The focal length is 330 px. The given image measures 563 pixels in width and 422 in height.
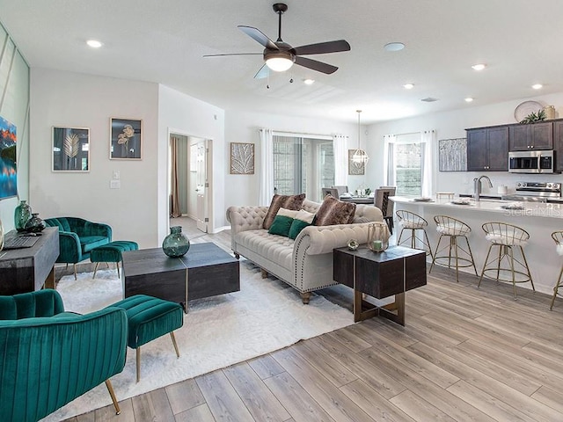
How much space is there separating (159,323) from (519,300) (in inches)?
140

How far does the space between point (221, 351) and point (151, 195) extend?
11.5 ft

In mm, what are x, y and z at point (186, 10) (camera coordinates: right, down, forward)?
(-852, -1803, 2992)

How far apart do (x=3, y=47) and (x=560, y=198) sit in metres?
8.20

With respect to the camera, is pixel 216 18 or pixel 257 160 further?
pixel 257 160

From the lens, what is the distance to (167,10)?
2990 millimetres

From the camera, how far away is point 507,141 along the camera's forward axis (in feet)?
21.0

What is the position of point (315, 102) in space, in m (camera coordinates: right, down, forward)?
(0.70, -2.24, 6.84)

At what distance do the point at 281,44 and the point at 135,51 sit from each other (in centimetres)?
211

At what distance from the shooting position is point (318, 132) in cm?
897

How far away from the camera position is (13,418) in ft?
4.24

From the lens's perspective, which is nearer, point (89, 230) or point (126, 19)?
point (126, 19)

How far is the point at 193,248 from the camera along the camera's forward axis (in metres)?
3.84

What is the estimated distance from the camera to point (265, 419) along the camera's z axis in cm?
182

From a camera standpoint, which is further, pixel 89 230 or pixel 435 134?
pixel 435 134

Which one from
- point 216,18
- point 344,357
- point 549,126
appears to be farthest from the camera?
point 549,126

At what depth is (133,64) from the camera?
4.39 metres

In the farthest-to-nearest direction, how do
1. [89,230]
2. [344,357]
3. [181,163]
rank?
[181,163] > [89,230] > [344,357]

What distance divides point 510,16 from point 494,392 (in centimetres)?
322

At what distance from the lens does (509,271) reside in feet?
13.0

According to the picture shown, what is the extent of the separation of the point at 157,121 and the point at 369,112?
15.9ft

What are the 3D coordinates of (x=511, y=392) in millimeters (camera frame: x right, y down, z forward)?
(1412, 1115, 2039)

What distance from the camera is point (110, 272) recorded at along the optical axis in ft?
14.5
